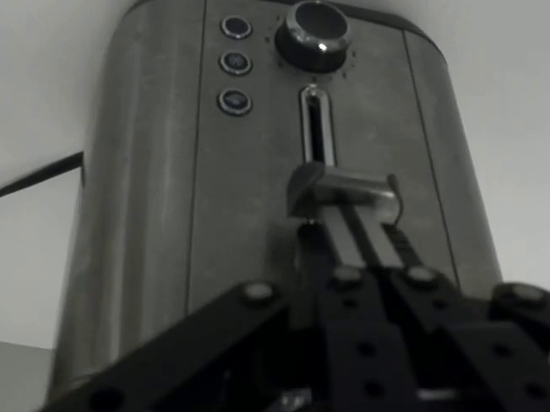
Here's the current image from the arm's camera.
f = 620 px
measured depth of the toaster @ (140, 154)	8 inches.
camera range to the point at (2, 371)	29 inches.
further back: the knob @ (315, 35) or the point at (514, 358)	The knob @ (315, 35).
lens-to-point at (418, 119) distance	9 inches.
